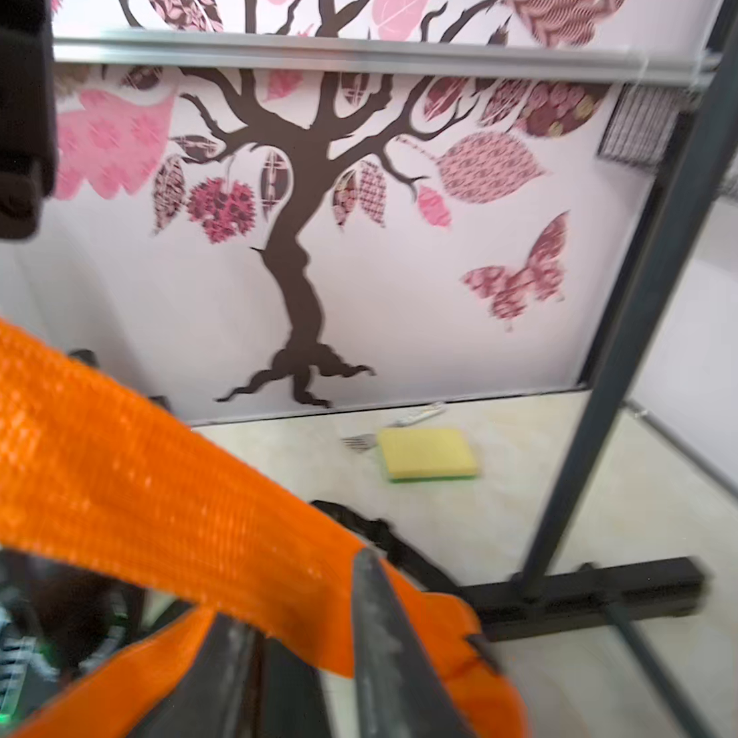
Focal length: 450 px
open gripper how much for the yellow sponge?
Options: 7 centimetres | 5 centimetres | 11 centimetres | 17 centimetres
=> 7 centimetres
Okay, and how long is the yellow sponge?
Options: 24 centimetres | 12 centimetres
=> 12 centimetres
